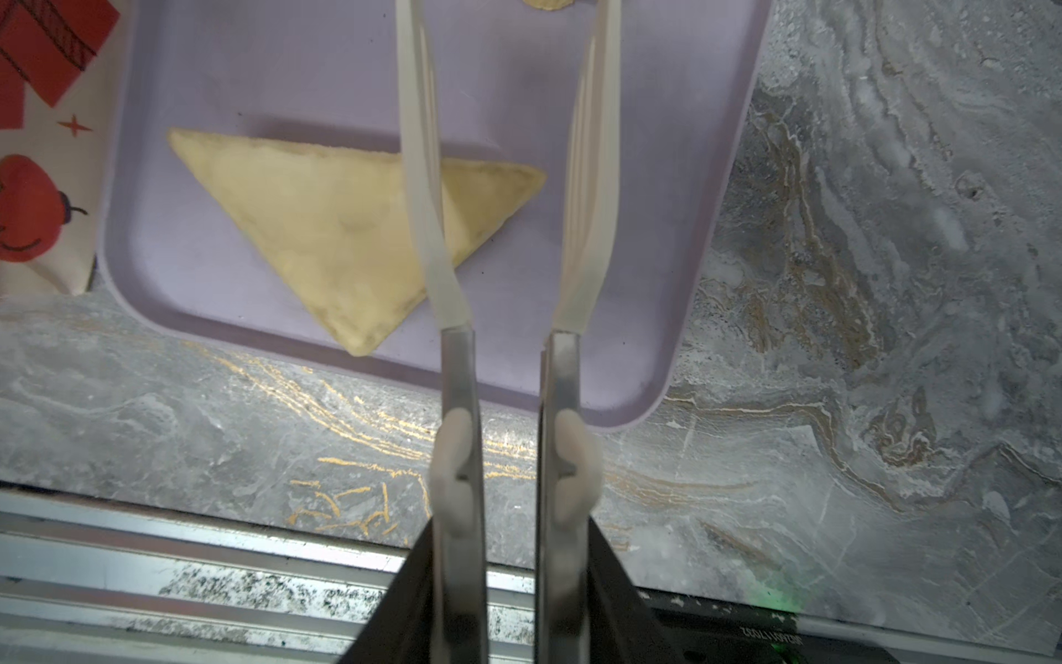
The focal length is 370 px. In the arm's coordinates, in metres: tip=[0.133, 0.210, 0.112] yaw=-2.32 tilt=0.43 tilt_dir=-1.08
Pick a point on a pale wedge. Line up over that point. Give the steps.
Pale wedge: at (344, 230)
Where the gripper would land: (534, 540)
Error right in the image ≈ -0.061 m
Error up in the image ≈ 0.080 m
Image right, in the arm's axes = (cos(yaw), sin(yaw)) = (cos(-2.32), sin(-2.32)) = (-0.681, -0.732)
Image up, in the arm's axes = (-sin(yaw), cos(yaw)) = (0.732, -0.681)
Move = error right * image right + error up * image up = -0.061 * (-0.681, -0.732) + 0.080 * (0.732, -0.681) = (0.100, -0.010) m
Target = tip + move = (0.133, 0.210) + (0.100, -0.010) = (0.233, 0.200) m
Length of the move = sqrt(0.100^2 + (-0.010)^2) = 0.100 m
Lined up before moving (within 0.02 m)? 0.100 >= 0.02, so no
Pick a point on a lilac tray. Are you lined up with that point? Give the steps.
Lilac tray: at (288, 69)
Where the gripper would land: (534, 540)
Error right in the image ≈ -0.097 m
Error up in the image ≈ 0.154 m
Image right, in the arm's axes = (cos(yaw), sin(yaw)) = (cos(-2.32), sin(-2.32)) = (-0.681, -0.732)
Image up, in the arm's axes = (-sin(yaw), cos(yaw)) = (0.732, -0.681)
Move = error right * image right + error up * image up = -0.097 * (-0.681, -0.732) + 0.154 * (0.732, -0.681) = (0.179, -0.034) m
Target = tip + move = (0.133, 0.210) + (0.179, -0.034) = (0.312, 0.176) m
Length of the move = sqrt(0.179^2 + (-0.034)^2) = 0.182 m
Lined up (within 0.02 m)? 0.182 >= 0.02, so no
